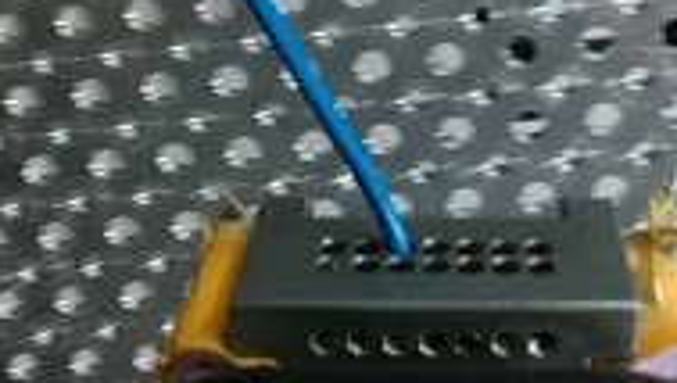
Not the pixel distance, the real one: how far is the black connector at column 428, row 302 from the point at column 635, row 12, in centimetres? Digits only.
18.2
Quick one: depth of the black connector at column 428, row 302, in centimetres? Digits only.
11.3
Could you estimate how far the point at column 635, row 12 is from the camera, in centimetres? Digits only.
27.2
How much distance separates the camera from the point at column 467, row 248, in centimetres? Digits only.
12.3
